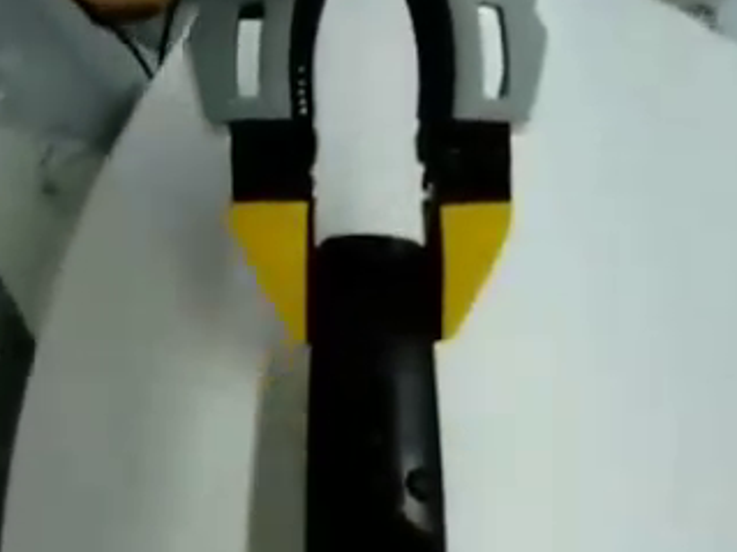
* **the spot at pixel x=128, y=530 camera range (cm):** 13.9
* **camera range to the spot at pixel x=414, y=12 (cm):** 12.8
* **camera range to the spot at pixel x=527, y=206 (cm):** 24.4
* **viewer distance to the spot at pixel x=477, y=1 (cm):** 11.5
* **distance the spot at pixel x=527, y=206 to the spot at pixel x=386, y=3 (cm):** 23.9
